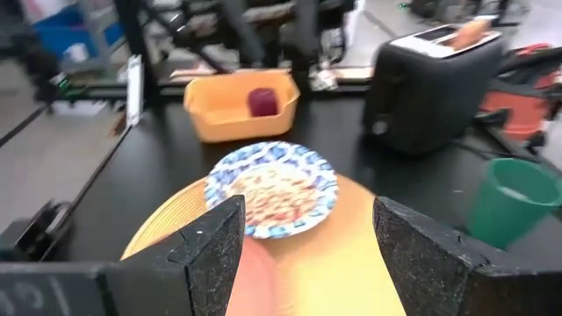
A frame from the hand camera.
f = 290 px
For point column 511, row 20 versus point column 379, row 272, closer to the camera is point column 379, row 272.
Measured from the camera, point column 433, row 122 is 0.461 meters away.
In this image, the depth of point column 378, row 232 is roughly 0.103 meters.
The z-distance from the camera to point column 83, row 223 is 0.405 meters.
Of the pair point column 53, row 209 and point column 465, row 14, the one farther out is point column 465, row 14.
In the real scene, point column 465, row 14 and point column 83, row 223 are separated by 5.139 meters, point to point.
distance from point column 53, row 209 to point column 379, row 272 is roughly 0.443 meters
